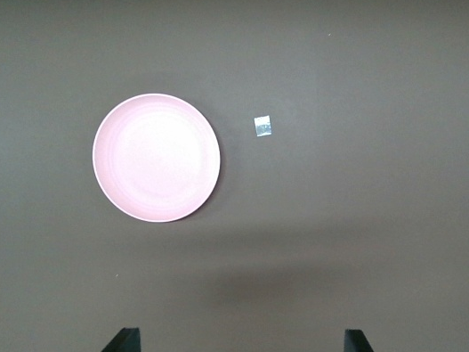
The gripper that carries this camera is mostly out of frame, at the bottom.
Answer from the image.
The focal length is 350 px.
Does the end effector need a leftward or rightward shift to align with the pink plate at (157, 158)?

Left

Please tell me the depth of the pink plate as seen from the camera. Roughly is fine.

55 centimeters

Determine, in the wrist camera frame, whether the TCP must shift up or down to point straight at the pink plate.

Up

